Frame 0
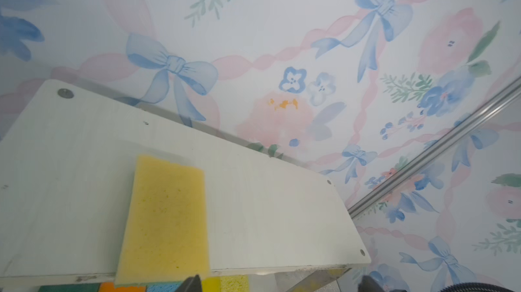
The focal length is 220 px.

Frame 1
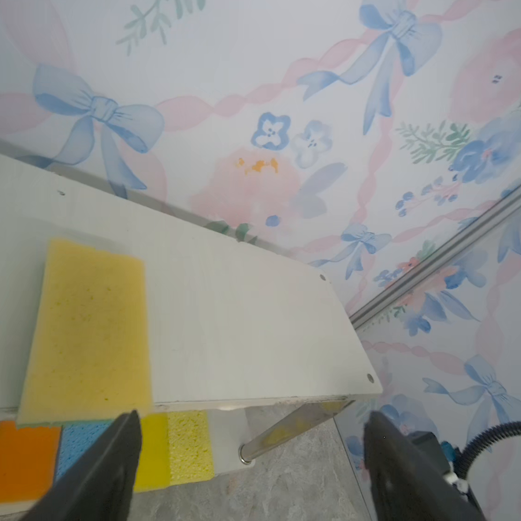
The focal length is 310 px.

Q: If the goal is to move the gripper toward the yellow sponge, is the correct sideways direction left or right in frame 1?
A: Left
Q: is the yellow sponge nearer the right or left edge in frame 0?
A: Left
